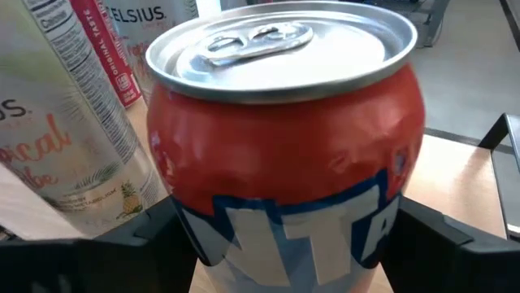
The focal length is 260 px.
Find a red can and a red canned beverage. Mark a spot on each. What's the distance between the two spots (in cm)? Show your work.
Red can: pixel (106, 37), depth ~ 22.6 cm
Red canned beverage: pixel (286, 114), depth ~ 5.0 cm
Offset in the image plane ~ 16.7 cm
Depth offset = 22.6 - 5.0 = 17.6 cm
Distance = sqrt(offset in the image plane**2 + depth offset**2) = sqrt(16.7**2 + 17.6**2) = 24.3 cm
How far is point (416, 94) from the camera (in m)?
0.061
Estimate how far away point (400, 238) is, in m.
0.080
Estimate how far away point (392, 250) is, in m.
0.084
